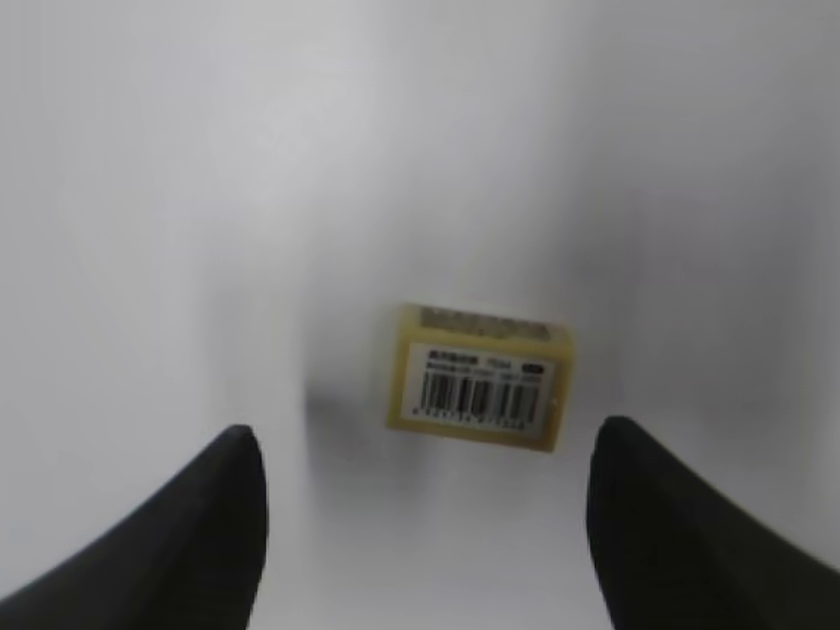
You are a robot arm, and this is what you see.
[request] Robot, how far up or down in your own frame do you need to shift to line up with the eraser at column 476, row 386?
[reply] 0.4in up
[request] How far is the eraser at column 476, row 386 in front of your fingers, counting only the direction they point?
[reply] approximately 0.4in
[request] Give the horizontal offset in the image from the fingertips to the eraser at column 476, row 386.
[reply] 0.3in to the right
